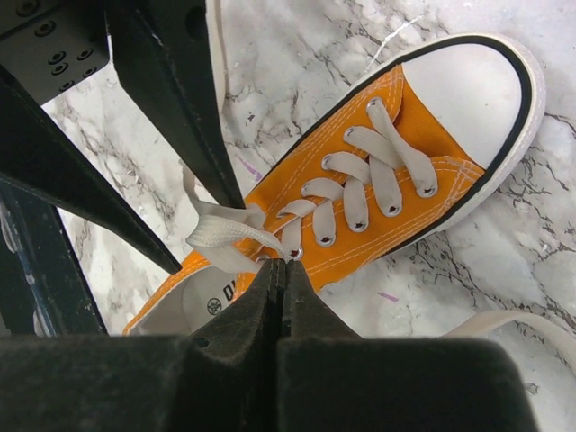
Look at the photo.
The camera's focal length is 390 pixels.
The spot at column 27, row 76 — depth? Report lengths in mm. The camera is 125 mm from the spot at column 27, row 76.
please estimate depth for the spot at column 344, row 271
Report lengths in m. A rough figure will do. The spot at column 344, row 271 sits about 0.19 m away.
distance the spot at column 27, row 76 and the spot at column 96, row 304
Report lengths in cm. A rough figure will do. About 26 cm.
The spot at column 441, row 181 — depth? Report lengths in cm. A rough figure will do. 17 cm.
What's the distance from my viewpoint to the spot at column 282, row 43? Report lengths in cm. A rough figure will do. About 25 cm.
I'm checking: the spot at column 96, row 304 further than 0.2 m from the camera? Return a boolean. true
